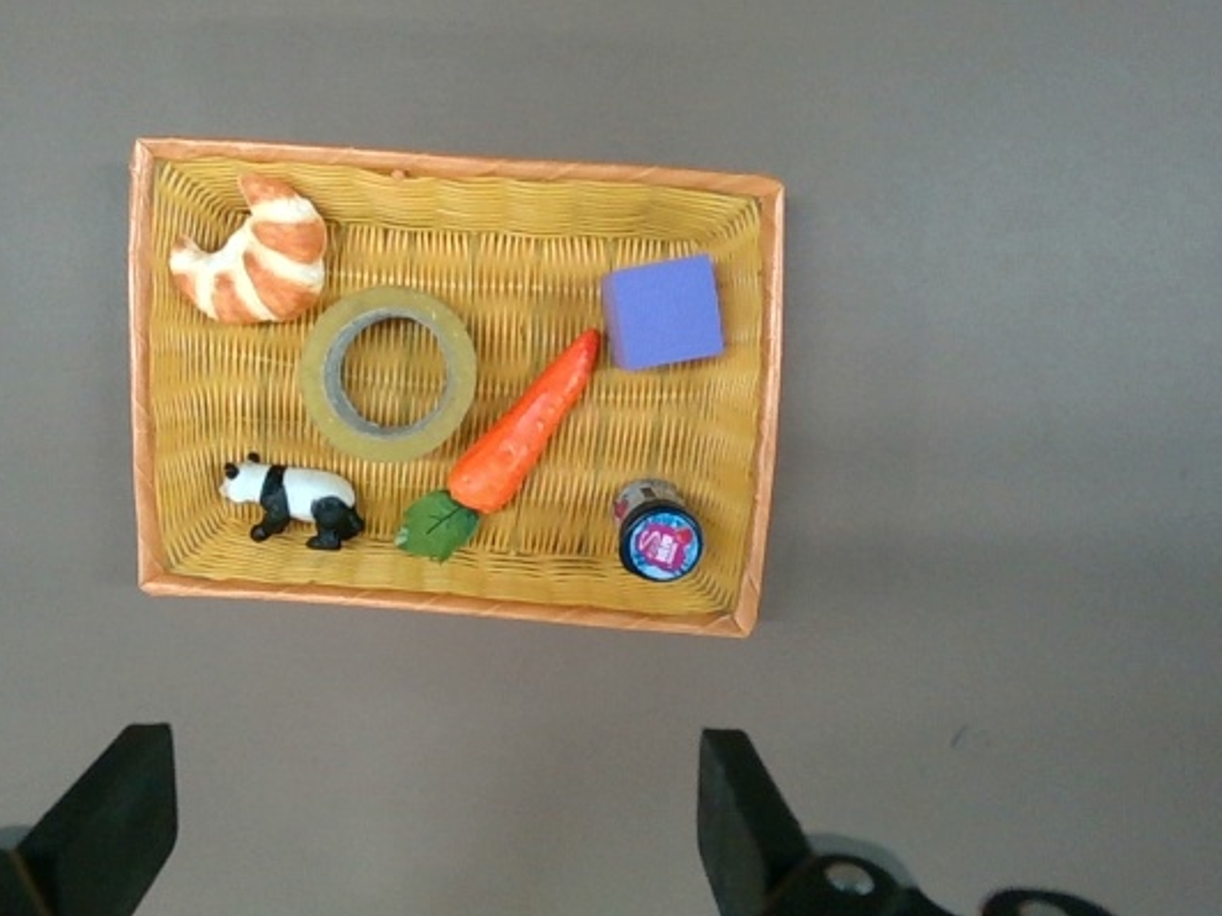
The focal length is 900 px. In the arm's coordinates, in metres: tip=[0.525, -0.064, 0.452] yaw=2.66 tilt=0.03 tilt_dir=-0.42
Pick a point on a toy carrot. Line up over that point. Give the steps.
Toy carrot: pixel (489, 475)
Spot straight below the gripper: (495, 483)
Gap right in the image ≈ -0.004 m
Gap up in the image ≈ 0.006 m
Image right, in the arm's axes = (cos(yaw), sin(yaw)) = (cos(2.66), sin(2.66)) = (-0.886, 0.463)
Image up, in the arm's axes = (-sin(yaw), cos(yaw)) = (-0.463, -0.886)
Move = gap right × image right + gap up × image up = -0.004 × (-0.886, 0.463) + 0.006 × (-0.463, -0.886) = (0.001, -0.007) m
New position = tip + move = (0.525, -0.064) + (0.001, -0.007) = (0.526, -0.071) m
Length of the move = √(0.001² + (-0.007)²) = 0.007 m
Lined up before moving (within 0.02 m)? 0.007 < 0.02, so yes
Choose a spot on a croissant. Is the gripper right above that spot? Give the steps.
Croissant: pixel (268, 272)
Spot straight below the gripper: (495, 483)
Gap right in the image ≈ -0.139 m
Gap up in the image ≈ 0.137 m
Image right, in the arm's axes = (cos(yaw), sin(yaw)) = (cos(2.66), sin(2.66)) = (-0.886, 0.463)
Image up, in the arm's axes = (-sin(yaw), cos(yaw)) = (-0.463, -0.886)
Move = gap right × image right + gap up × image up = -0.139 × (-0.886, 0.463) + 0.137 × (-0.463, -0.886) = (0.060, -0.186) m
New position = tip + move = (0.525, -0.064) + (0.060, -0.186) = (0.585, -0.250) m
Length of the move = √(0.060² + (-0.186)²) = 0.195 m
Lined up (within 0.02 m)? 0.195 ≥ 0.02, so no
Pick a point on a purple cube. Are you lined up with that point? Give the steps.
Purple cube: pixel (661, 307)
Spot straight below the gripper: (495, 483)
Gap right in the image ≈ 0.102 m
Gap up in the image ≈ 0.109 m
Image right, in the arm's axes = (cos(yaw), sin(yaw)) = (cos(2.66), sin(2.66)) = (-0.886, 0.463)
Image up, in the arm's axes = (-sin(yaw), cos(yaw)) = (-0.463, -0.886)
Move = gap right × image right + gap up × image up = 0.102 × (-0.886, 0.463) + 0.109 × (-0.463, -0.886) = (-0.141, -0.049) m
New position = tip + move = (0.525, -0.064) + (-0.141, -0.049) = (0.384, -0.113) m
Length of the move = √((-0.141)² + (-0.049)²) = 0.149 m
Lined up (within 0.02 m)? 0.149 ≥ 0.02, so no
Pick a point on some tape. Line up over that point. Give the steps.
Tape: pixel (355, 314)
Spot straight below the gripper: (495, 483)
Gap right in the image ≈ -0.085 m
Gap up in the image ≈ 0.110 m
Image right, in the arm's axes = (cos(yaw), sin(yaw)) = (cos(2.66), sin(2.66)) = (-0.886, 0.463)
Image up, in the arm's axes = (-sin(yaw), cos(yaw)) = (-0.463, -0.886)
Move = gap right × image right + gap up × image up = -0.085 × (-0.886, 0.463) + 0.110 × (-0.463, -0.886) = (0.024, -0.137) m
New position = tip + move = (0.525, -0.064) + (0.024, -0.137) = (0.549, -0.201) m
Length of the move = √(0.024² + (-0.137)²) = 0.139 m
Lined up before moving (within 0.02 m)? 0.139 ≥ 0.02, so no
